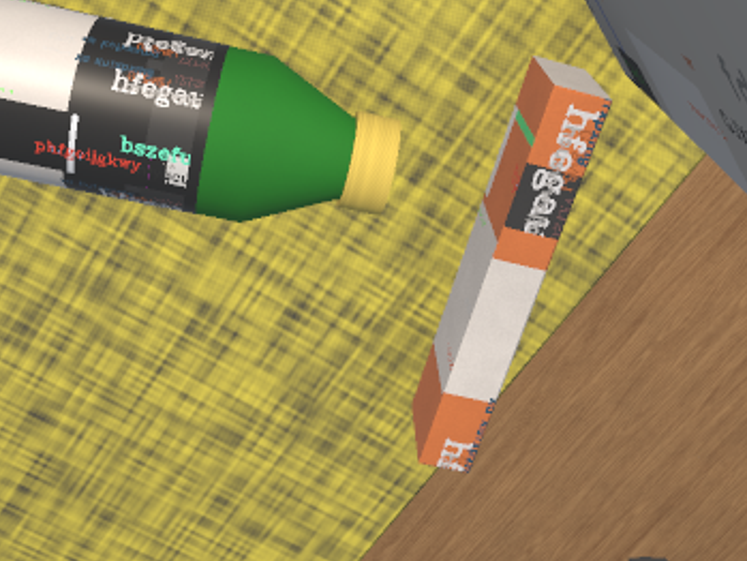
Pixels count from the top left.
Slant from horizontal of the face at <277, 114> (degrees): 46 degrees
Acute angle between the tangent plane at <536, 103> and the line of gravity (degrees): 1 degree
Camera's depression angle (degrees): 63 degrees
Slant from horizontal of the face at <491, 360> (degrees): 0 degrees
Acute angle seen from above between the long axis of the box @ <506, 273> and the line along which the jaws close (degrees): 74 degrees
